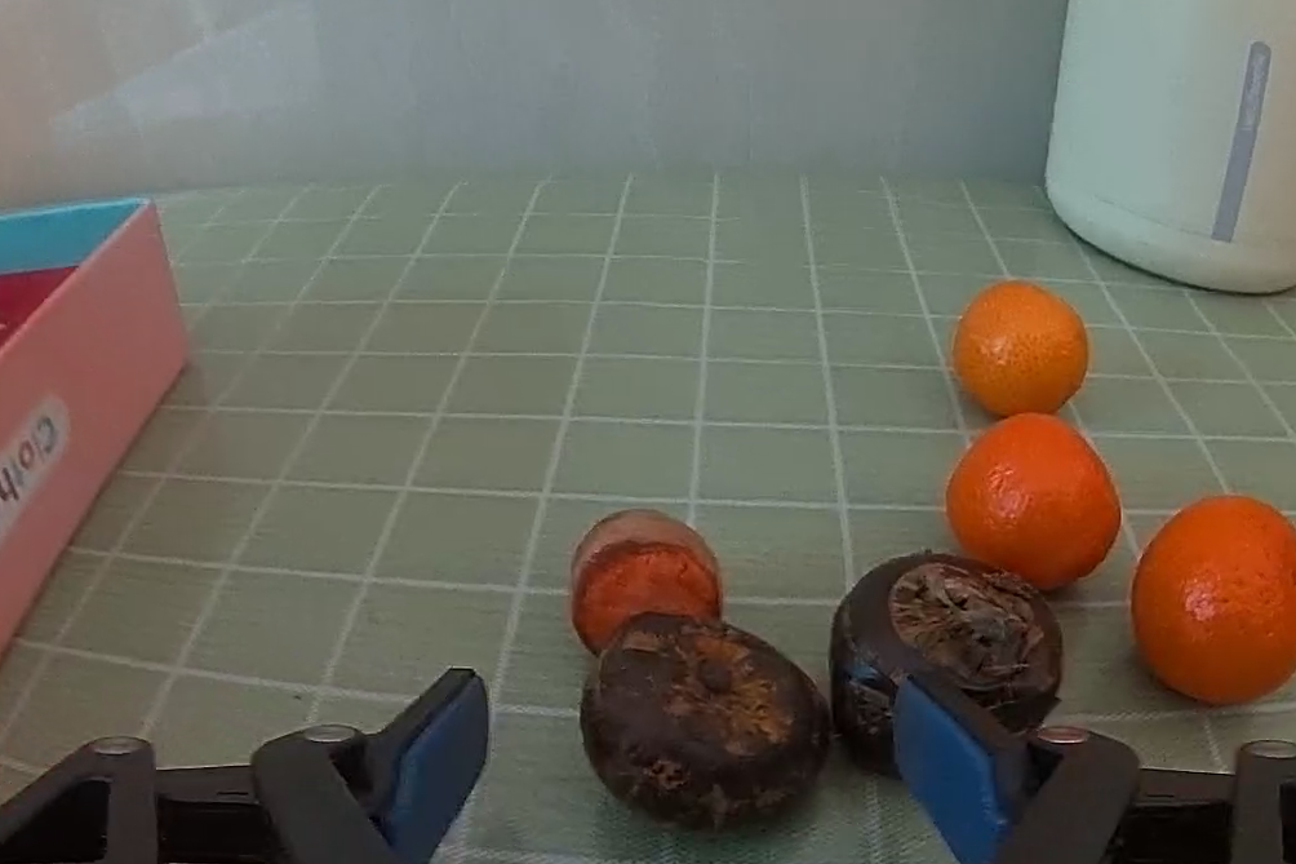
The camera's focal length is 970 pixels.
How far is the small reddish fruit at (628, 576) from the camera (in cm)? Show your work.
True span ≈ 2.9 cm
Edge pixels: (568, 594), (712, 551)
Span in pixels = √((712 - 568)² + (594 - 551)²) = 150 px
Depth = focal length · true span / span in pixels = 970 · 2.9 / 150 = 18.8 cm
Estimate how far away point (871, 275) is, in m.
0.342
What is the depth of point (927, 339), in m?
0.308
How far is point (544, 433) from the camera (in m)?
0.263
